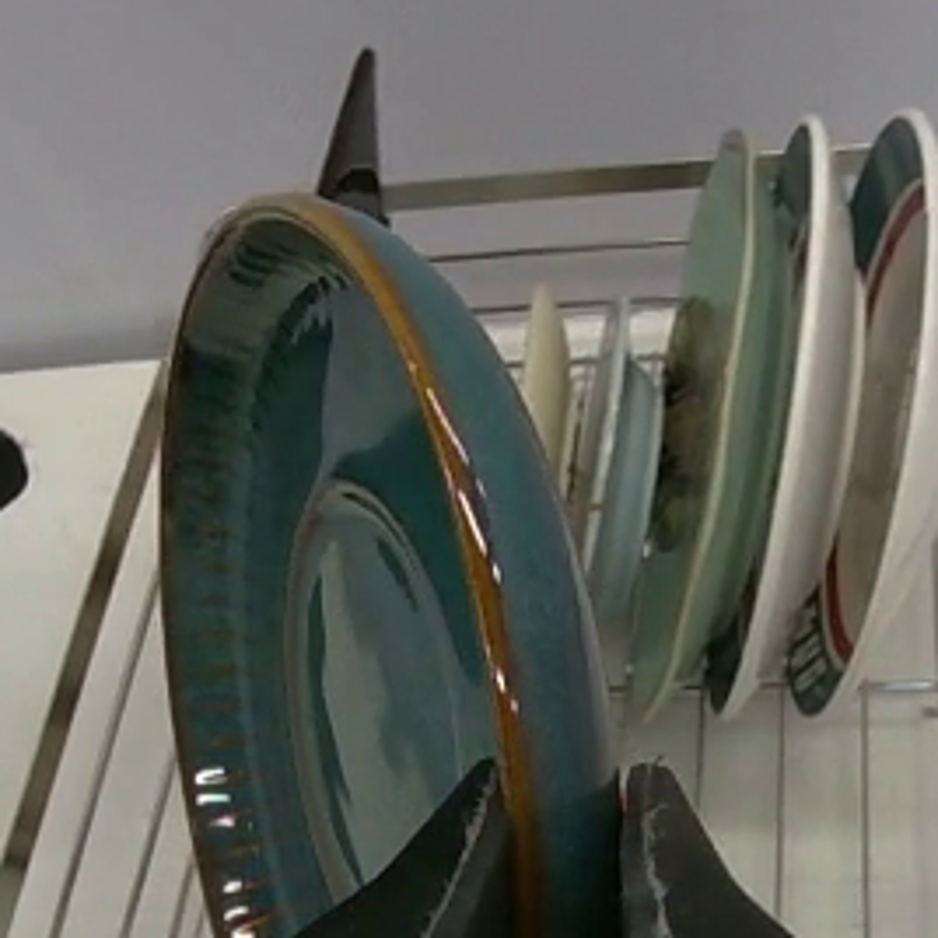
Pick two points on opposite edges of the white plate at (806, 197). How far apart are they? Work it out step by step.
Physical size ≈ 15.1 cm
Edge pixels: (764, 678), (832, 165)
Size in the image = sqrt((832 - 764)^2 + (678 - 165)^2) = 517 px
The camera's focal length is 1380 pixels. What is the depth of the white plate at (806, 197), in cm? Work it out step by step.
Distance = focal length * physical size / size in the image = 1380 * 15.1 / 517 = 40.3 cm
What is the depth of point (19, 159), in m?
0.606
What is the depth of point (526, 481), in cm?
13.2
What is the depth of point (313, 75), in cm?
56.6
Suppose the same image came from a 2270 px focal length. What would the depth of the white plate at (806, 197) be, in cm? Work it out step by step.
Distance = focal length * physical size / size in the image = 2270 * 15.1 / 517 = 66.3 cm
